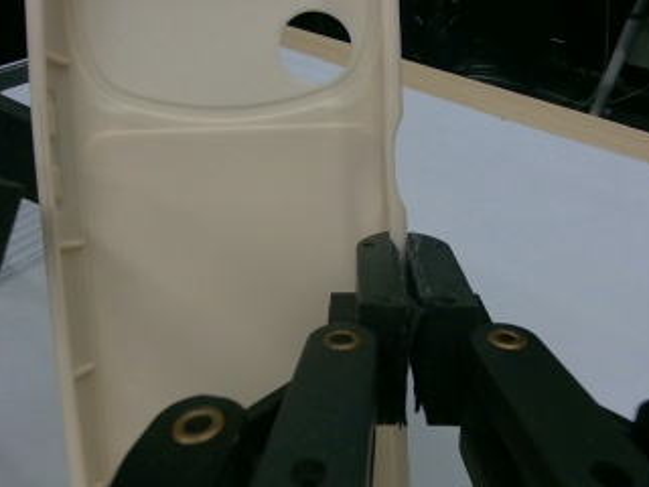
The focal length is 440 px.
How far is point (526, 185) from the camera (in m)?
0.317
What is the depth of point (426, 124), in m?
0.378
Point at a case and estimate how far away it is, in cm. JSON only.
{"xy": [218, 189], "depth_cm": 9.7}
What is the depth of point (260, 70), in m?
0.095
